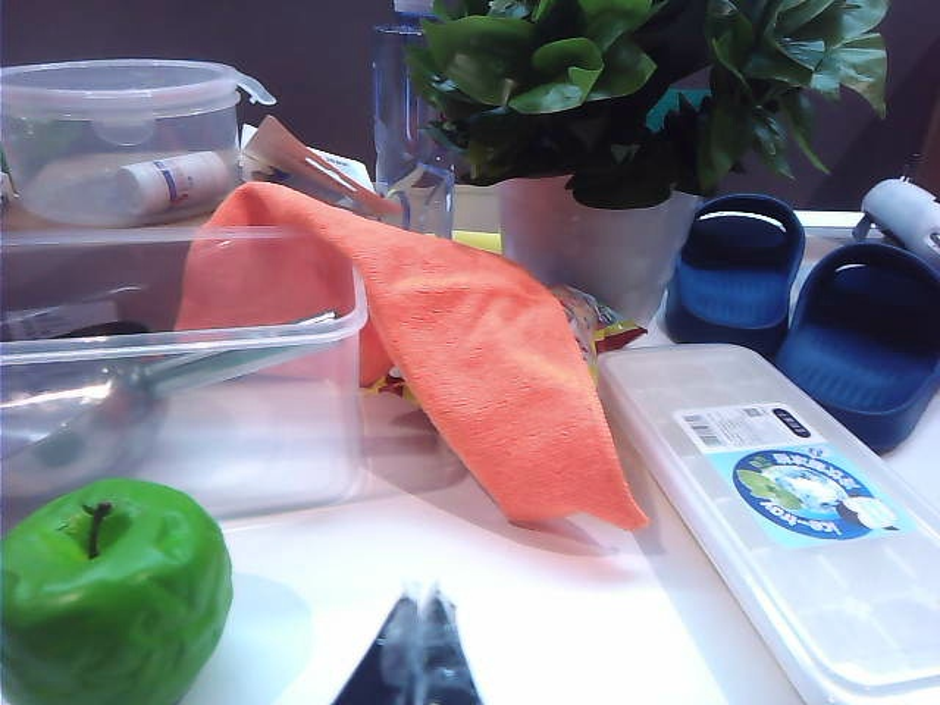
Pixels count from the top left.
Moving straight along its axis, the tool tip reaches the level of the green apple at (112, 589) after 73 mm.
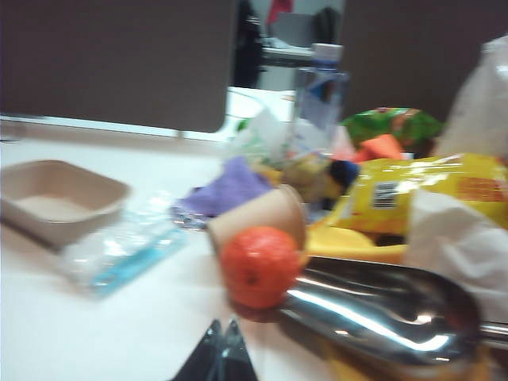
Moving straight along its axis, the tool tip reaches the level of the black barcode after 297 mm.
